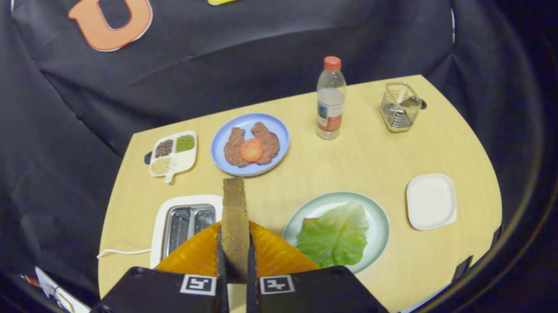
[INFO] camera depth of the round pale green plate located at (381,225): 336 millimetres
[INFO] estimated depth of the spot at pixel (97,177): 619 millimetres
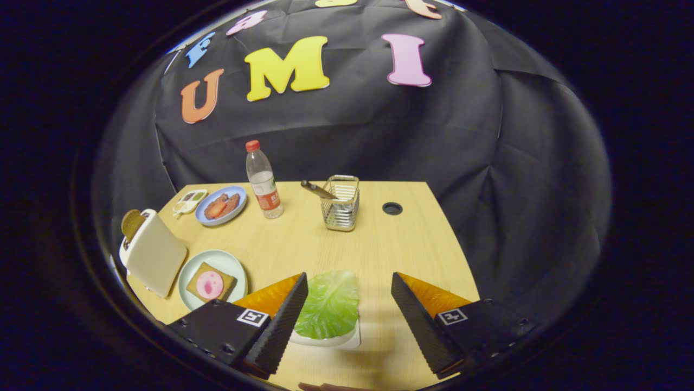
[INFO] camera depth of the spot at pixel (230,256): 281 millimetres
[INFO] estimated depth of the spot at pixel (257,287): 257 millimetres
